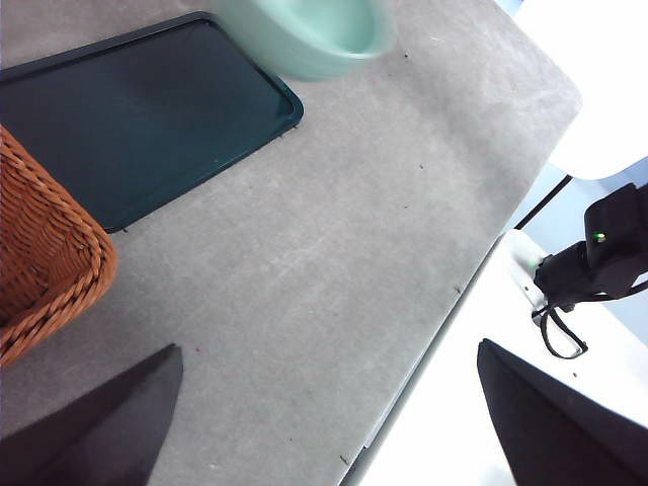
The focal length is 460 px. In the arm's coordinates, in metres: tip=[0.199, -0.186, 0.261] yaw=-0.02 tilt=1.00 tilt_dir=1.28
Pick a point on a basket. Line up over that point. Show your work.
Basket: pixel (47, 254)
Spot straight below the gripper: (199, 474)
Offset right in the picture ≈ -0.123 m
Offset up in the picture ≈ 0.121 m
Picture right, in the arm's axes = (cos(yaw), sin(yaw)) = (cos(-0.02), sin(-0.02)) = (1.000, -0.020)
Picture up, in the arm's axes = (-sin(yaw), cos(yaw)) = (0.020, 1.000)
Move = offset right × picture right + offset up × picture up = -0.123 × (1.000, -0.020) + 0.121 × (0.020, 1.000) = (-0.121, 0.123) m
Target = tip + move = (0.199, -0.186) + (-0.121, 0.123) = (0.078, -0.063) m
Distance to move = √((-0.121)² + 0.123²) = 0.173 m
Lined up before the move (within 0.02 m)? 0.173 ≥ 0.02, so no
